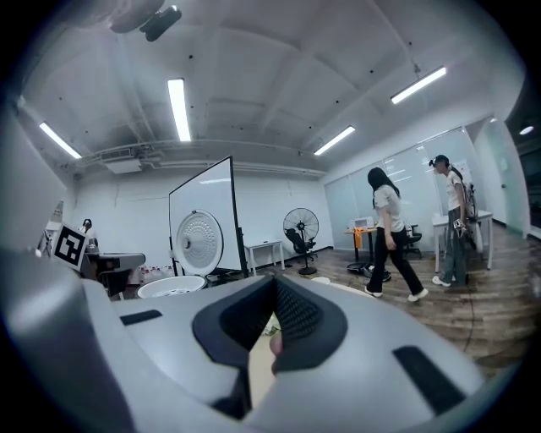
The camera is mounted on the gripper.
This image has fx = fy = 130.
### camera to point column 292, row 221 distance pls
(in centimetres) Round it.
283 cm.

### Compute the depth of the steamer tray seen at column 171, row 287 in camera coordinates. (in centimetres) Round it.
37 cm.

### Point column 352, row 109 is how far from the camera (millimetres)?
2292 mm.

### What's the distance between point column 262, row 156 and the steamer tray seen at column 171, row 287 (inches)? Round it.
150 in.

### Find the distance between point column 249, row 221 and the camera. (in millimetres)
3354 mm.

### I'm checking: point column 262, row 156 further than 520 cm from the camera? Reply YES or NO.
NO.

